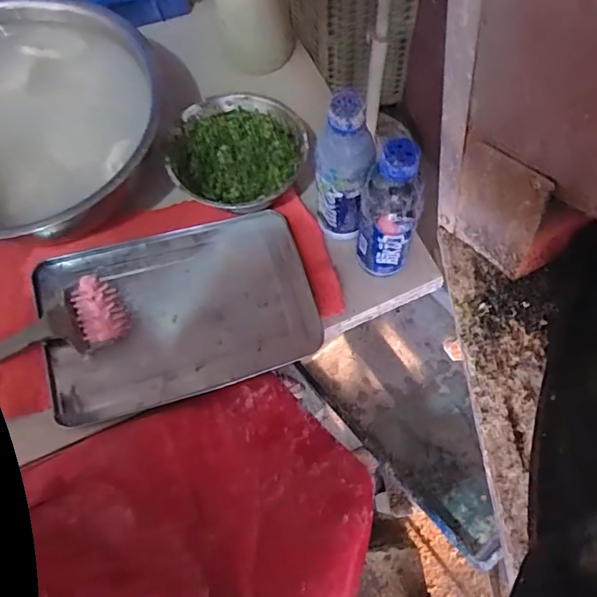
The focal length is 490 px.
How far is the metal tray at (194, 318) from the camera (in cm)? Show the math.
Edge pixels: (45, 352), (312, 292)
Physical size ≈ 36.2 cm
Size in pixels = √((312 - 45)² + (352 - 292)²) = 274 px
Distance = focal length × physical size / size in pixels = 490 × 36.2 / 274 = 64.7 cm
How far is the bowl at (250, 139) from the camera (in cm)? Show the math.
Edge pixels: (163, 147), (311, 147)
Physical size ≈ 20.8 cm
Size in pixels = 311 - 163 = 148 px
Distance = focal length × physical size / size in pixels = 490 × 20.8 / 148 = 68.9 cm
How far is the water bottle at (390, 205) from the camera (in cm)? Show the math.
Edge pixels: (400, 135), (384, 276)
Physical size ≈ 16.7 cm
Size in pixels = √((400 - 384)² + (276 - 135)²) = 142 px
Distance = focal length × physical size / size in pixels = 490 × 16.7 / 142 = 57.6 cm
